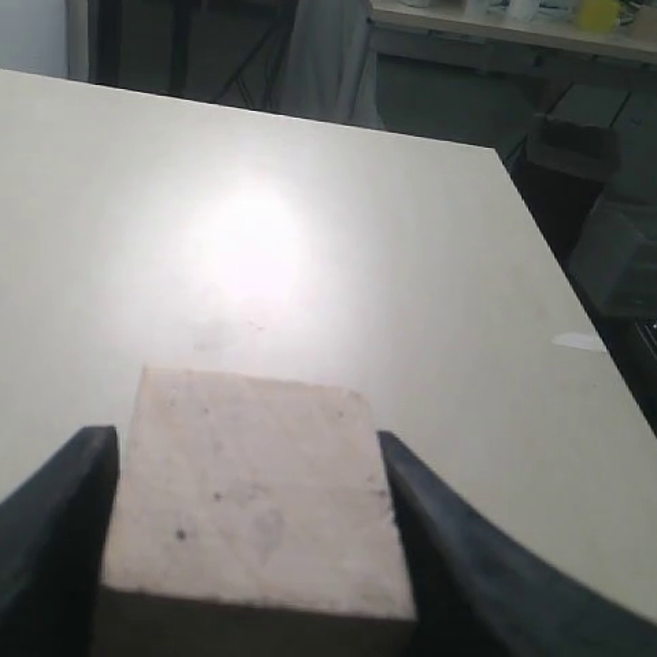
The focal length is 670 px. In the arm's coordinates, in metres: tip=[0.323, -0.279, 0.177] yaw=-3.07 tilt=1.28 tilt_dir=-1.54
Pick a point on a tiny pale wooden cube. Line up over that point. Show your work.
Tiny pale wooden cube: pixel (253, 544)
Spot straight below the gripper: (246, 477)
Gap right in the picture ≈ -0.002 m
Gap up in the picture ≈ -0.027 m
Picture right, in the arm's axes = (cos(yaw), sin(yaw)) = (cos(-3.07), sin(-3.07)) = (-0.997, -0.072)
Picture up, in the arm's axes = (-sin(yaw), cos(yaw)) = (0.072, -0.997)
Move = gap right · picture right + gap up · picture up = -0.002 · (-0.997, -0.072) + (-0.027) · (0.072, -0.997) = (0.000, 0.027) m
New position = tip + move = (0.323, -0.279) + (0.000, 0.027) = (0.323, -0.252) m
Distance to move = √(0.000² + 0.027²) = 0.027 m
Lined up to begin with (within 0.02 m)? 0.027 ≥ 0.02, so no
